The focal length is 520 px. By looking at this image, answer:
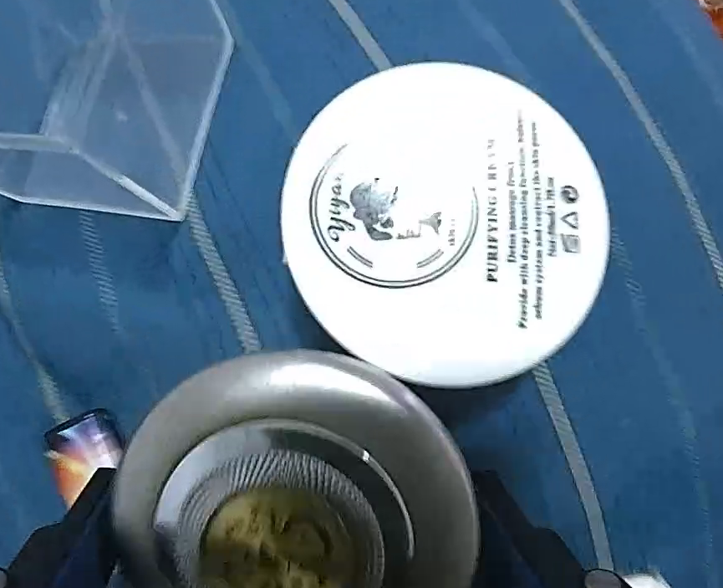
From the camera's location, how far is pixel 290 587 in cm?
7.5

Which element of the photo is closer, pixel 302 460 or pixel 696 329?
pixel 302 460

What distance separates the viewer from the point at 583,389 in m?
0.126

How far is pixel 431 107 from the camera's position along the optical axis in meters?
0.098

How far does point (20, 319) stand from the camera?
13.4 cm

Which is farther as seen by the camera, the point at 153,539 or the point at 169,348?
the point at 169,348

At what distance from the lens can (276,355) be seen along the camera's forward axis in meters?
0.087

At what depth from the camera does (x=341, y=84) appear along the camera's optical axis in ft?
0.450

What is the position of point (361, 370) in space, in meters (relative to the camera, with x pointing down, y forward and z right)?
(0.013, 0.085, 0.000)

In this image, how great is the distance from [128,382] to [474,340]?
9.4 centimetres

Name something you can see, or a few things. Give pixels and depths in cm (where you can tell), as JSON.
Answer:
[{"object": "white cream jar", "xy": [445, 224], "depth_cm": 9.5}, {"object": "clear plastic box", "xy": [64, 82]}, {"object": "round grey jar", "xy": [294, 525], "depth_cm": 7.6}]

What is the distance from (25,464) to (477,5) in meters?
0.200

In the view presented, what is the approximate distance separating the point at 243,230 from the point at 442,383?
2.77 inches

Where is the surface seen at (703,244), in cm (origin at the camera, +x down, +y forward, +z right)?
(-1.7, 12.8, 10.2)

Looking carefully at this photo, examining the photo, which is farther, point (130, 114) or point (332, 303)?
point (130, 114)

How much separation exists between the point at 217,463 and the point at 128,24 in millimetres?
146

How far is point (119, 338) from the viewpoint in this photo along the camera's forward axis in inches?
5.20

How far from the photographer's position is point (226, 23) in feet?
0.464
